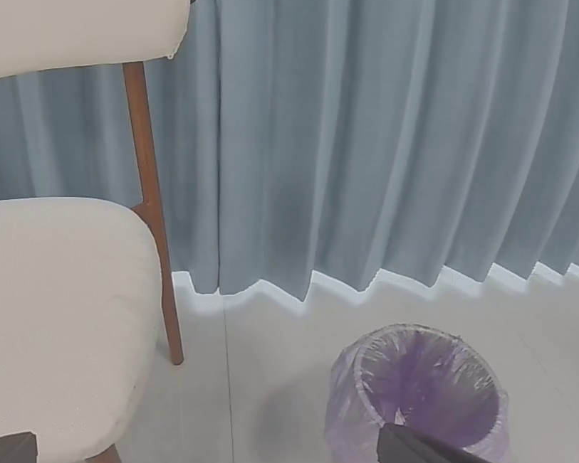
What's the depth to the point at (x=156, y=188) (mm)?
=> ~527 millimeters
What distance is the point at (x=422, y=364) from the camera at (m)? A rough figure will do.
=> ~0.59 meters
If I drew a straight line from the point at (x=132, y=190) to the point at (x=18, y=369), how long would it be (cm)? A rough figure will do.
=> ~60 centimeters
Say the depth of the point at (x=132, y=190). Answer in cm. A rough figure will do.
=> ~76 centimeters
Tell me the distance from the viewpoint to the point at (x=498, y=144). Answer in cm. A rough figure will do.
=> ~93 centimeters
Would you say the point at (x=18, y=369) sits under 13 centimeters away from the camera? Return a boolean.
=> False
